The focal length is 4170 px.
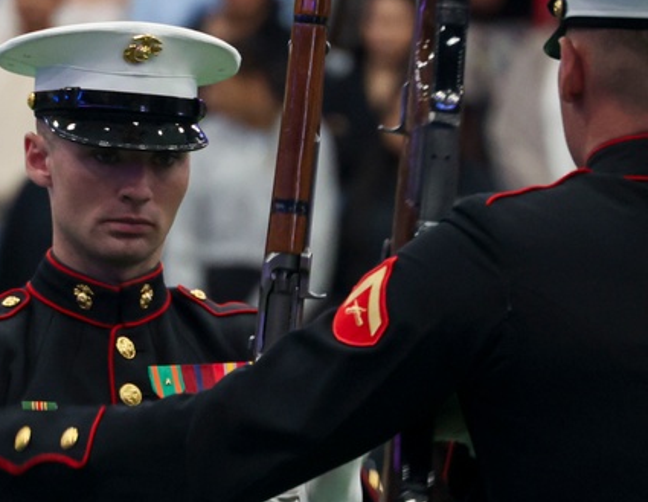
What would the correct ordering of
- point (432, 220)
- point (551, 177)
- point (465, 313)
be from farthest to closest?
point (551, 177)
point (432, 220)
point (465, 313)

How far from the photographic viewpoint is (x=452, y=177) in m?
6.93

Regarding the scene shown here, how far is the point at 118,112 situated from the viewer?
727 centimetres

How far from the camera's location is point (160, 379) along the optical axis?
7167 mm

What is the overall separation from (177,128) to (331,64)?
772 cm

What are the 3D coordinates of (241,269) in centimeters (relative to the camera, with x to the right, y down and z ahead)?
(-28, 6, 1442)

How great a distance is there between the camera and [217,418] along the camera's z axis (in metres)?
5.10

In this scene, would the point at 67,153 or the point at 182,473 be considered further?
the point at 67,153

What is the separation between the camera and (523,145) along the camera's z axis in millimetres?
14889

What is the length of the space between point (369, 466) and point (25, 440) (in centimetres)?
261

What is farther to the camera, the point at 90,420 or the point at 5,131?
the point at 5,131

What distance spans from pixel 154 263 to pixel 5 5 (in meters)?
8.97

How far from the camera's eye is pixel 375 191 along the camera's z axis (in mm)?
14516

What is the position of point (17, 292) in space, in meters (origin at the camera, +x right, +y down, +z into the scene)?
(-0.55, 0.07, 7.50)

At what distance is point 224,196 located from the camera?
14.5 metres

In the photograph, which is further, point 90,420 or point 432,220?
point 432,220

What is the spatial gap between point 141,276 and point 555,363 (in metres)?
2.42

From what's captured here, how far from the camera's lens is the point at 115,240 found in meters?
7.17

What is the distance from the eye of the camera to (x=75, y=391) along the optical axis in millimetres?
7139

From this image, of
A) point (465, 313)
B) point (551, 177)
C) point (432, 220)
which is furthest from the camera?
point (551, 177)

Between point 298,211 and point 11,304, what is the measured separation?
0.62 metres

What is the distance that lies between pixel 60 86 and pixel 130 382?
571 mm

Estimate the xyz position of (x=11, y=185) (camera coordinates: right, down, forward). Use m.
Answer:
(-1.18, -0.25, 15.68)
